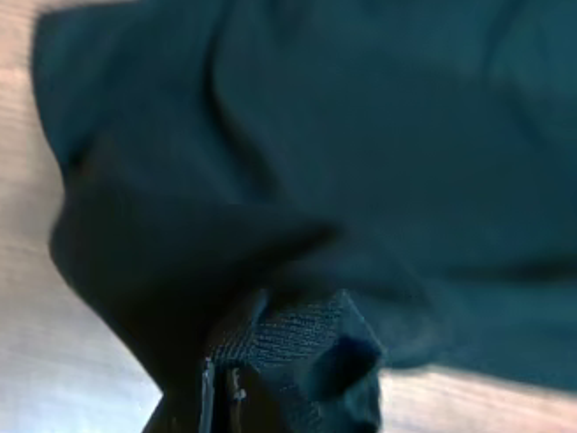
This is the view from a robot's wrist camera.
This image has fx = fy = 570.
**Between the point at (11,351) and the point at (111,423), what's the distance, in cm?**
8.7 cm.

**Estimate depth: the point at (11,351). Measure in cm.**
38.4 cm.

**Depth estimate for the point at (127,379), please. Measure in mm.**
401 mm.

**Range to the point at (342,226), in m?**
0.419 m.

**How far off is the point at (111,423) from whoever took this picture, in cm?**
40.1 cm.

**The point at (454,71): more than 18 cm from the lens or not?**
Yes.

